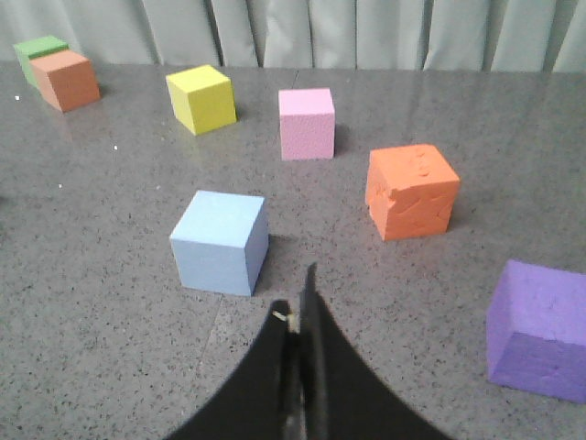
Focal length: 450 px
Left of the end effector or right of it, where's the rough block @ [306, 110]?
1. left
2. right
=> 2
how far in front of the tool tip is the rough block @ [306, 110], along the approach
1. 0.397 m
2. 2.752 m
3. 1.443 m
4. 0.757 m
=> 1
